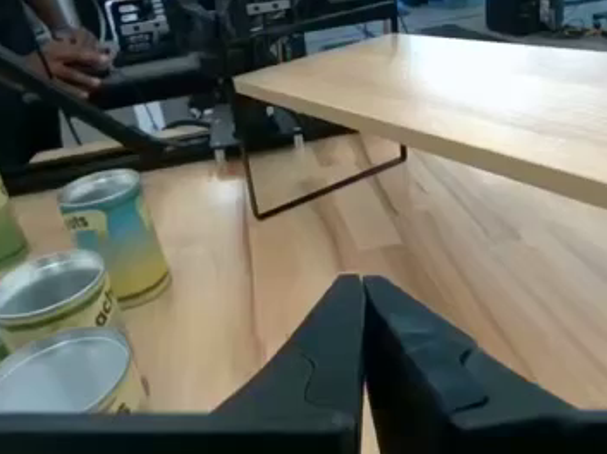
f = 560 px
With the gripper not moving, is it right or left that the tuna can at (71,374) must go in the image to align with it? right
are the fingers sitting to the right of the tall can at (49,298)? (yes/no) yes
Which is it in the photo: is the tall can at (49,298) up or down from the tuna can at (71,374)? up
